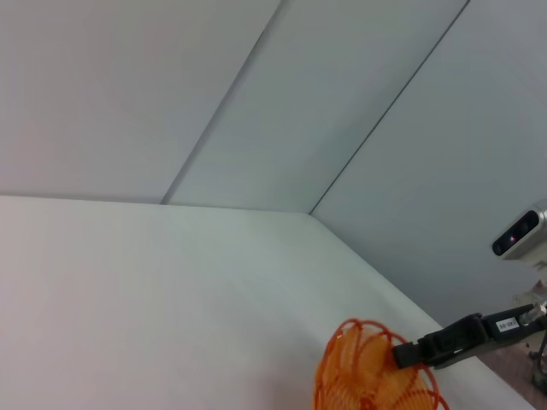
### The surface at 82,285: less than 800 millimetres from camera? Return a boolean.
True

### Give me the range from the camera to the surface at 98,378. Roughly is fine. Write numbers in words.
Three hundred twenty-nine millimetres.

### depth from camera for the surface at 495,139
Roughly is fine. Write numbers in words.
Eight hundred twenty-six millimetres.

